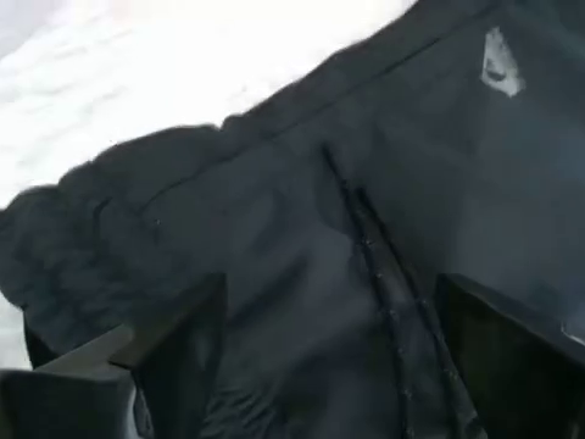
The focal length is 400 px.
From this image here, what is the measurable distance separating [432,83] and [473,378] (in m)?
0.189

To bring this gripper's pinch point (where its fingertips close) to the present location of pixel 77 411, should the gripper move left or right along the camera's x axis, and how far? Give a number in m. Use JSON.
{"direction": "left", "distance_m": 0.036}

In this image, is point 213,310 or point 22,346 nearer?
point 213,310

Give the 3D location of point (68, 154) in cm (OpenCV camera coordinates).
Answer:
(-10.4, -3.0, 18.3)

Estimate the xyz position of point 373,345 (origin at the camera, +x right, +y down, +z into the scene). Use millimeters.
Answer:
(36, 56, 173)

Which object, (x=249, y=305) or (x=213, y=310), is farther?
(x=249, y=305)

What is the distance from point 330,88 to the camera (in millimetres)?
218

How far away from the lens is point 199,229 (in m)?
0.159

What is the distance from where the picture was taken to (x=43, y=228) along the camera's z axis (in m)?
0.138

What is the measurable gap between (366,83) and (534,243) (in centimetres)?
13.3

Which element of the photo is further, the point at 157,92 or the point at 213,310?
the point at 157,92

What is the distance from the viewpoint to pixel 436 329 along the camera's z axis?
180mm

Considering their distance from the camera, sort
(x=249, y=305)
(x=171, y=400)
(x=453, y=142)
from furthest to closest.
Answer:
(x=453, y=142) → (x=249, y=305) → (x=171, y=400)

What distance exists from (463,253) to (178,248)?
14.5cm

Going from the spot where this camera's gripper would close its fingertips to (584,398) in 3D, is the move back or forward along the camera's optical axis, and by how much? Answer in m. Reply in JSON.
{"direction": "back", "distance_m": 0.052}

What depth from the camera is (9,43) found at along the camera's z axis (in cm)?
17.7

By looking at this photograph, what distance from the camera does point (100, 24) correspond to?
18.8 cm

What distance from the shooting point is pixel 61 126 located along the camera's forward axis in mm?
182

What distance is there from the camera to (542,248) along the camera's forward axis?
0.225m

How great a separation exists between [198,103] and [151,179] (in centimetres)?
6.2

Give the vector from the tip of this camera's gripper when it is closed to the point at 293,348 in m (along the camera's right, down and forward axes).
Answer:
(-0.011, 0.034, 0.055)

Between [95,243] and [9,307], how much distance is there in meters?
0.070

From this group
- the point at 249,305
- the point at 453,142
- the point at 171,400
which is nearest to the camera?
the point at 171,400

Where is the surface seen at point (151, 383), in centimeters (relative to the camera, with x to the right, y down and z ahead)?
(-2.3, 2.6, 6.3)

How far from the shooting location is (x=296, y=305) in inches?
6.61

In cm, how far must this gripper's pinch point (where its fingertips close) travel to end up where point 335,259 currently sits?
7.3

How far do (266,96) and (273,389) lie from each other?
0.474ft
